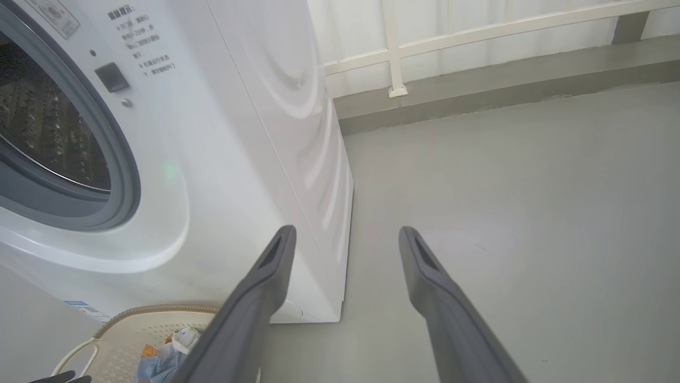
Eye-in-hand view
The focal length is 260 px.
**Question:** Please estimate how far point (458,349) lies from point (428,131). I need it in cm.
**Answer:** 98.1 centimetres

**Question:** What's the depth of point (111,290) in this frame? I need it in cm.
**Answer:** 46.6 centimetres

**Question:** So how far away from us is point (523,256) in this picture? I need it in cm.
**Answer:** 50.0 centimetres

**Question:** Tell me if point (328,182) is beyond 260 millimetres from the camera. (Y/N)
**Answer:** Y

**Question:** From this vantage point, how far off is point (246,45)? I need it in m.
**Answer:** 0.257 metres

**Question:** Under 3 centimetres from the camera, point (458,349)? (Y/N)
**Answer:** N

